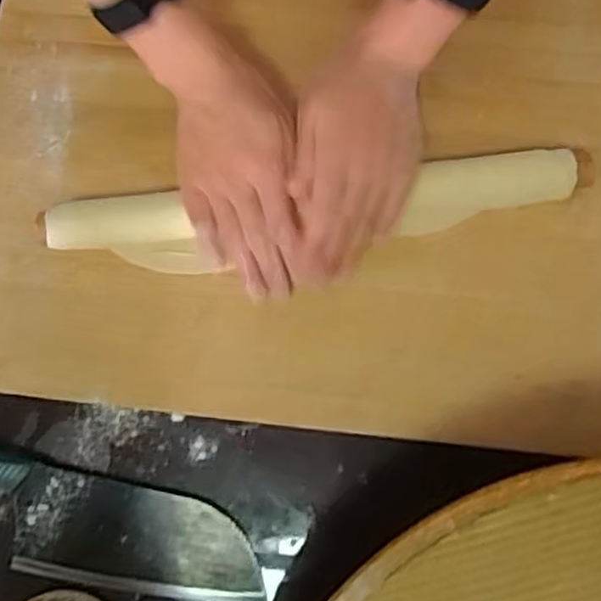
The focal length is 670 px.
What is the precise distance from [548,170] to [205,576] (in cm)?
35.5

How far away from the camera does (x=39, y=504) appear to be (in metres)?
0.496

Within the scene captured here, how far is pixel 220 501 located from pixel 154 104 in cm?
28.4

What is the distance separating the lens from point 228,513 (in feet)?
1.621

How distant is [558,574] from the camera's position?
0.360 m

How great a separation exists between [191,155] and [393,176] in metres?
0.136

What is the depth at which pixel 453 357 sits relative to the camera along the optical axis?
0.475m

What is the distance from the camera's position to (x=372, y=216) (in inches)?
17.46

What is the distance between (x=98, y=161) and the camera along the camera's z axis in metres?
0.500

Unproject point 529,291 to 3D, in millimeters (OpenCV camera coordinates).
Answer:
(161, -11, 476)

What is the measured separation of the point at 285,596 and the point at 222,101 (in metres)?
0.317

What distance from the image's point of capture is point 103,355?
485mm

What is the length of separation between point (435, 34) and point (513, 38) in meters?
0.120

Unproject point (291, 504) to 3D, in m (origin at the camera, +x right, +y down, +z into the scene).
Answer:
(-0.005, 0.129, 0.490)

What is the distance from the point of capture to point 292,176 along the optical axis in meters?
0.430

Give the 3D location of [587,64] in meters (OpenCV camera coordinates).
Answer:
(0.223, -0.184, 0.485)

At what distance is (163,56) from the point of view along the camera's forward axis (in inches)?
16.15

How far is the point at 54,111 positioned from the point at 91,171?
0.063 m
